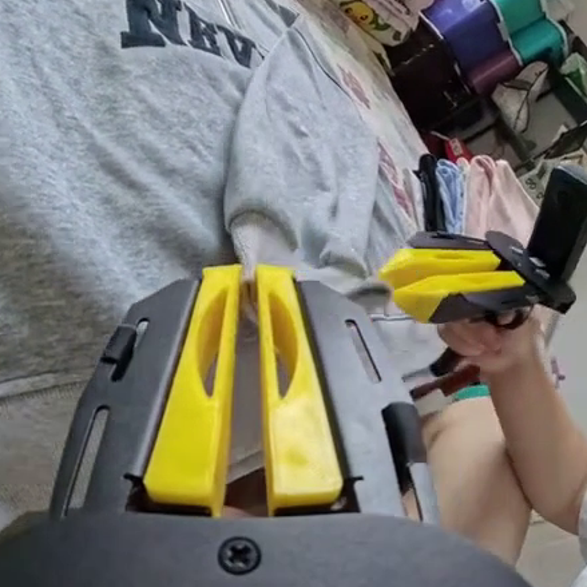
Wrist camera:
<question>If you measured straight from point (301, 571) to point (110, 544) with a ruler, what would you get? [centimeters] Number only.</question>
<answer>2.9</answer>
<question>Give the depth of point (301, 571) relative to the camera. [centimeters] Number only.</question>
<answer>4.8</answer>
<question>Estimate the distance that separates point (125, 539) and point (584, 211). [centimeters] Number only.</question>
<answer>28.8</answer>
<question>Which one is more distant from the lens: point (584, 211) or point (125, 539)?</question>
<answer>point (584, 211)</answer>
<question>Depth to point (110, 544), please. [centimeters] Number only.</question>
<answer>4.7</answer>
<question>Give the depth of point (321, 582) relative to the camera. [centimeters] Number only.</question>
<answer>4.7</answer>
